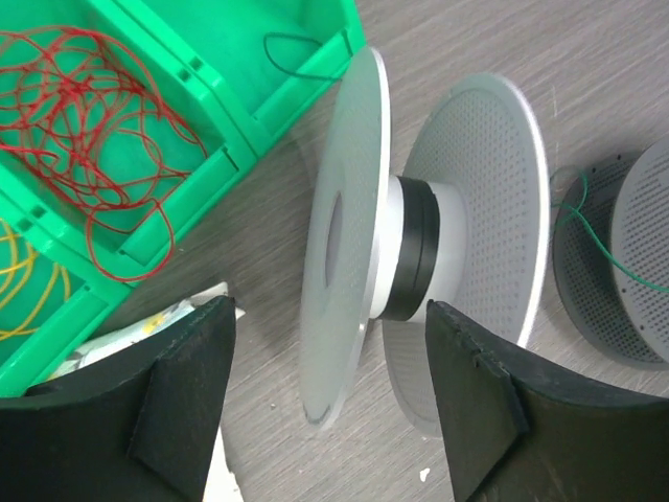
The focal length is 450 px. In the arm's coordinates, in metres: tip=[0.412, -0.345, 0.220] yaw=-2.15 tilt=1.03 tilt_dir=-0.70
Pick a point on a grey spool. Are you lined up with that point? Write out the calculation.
Grey spool: at (581, 266)
Where the gripper would land if lowered vertically: (281, 316)
Gap right in the picture ≈ 0.259 m
Gap up in the picture ≈ 0.043 m
Picture right, in the arm's axes = (cos(yaw), sin(yaw)) = (cos(-2.15), sin(-2.15)) = (-0.547, -0.837)
Picture up, in the arm's axes = (-sin(yaw), cos(yaw)) = (0.837, -0.547)
Move = gap right × picture right + gap up × picture up = 0.259 × (-0.547, -0.837) + 0.043 × (0.837, -0.547) = (-0.106, -0.240) m
New position = tip + move = (0.412, -0.345) + (-0.106, -0.240) = (0.306, -0.585) m
Distance to move = √((-0.106)² + (-0.240)²) = 0.262 m
Lined up (within 0.02 m)? 0.262 ≥ 0.02, so no
